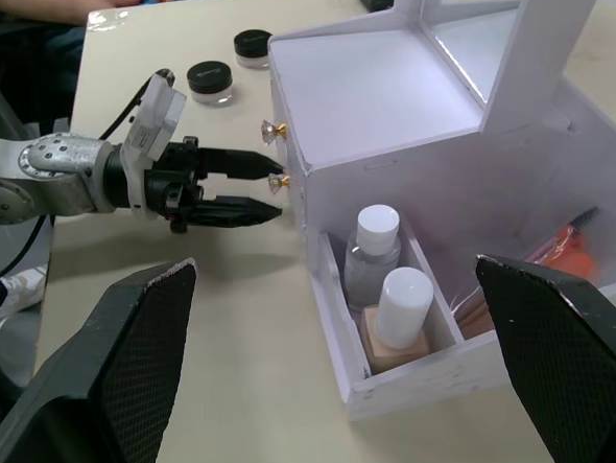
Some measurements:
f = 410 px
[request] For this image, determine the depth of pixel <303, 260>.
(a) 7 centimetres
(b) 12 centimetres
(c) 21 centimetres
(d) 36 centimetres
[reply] (d) 36 centimetres
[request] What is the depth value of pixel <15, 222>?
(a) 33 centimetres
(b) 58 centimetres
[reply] (a) 33 centimetres
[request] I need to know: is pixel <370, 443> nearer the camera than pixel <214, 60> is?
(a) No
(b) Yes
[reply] (b) Yes
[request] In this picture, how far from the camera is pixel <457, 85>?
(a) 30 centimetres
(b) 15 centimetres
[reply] (a) 30 centimetres
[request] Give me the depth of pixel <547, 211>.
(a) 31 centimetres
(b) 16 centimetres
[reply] (a) 31 centimetres
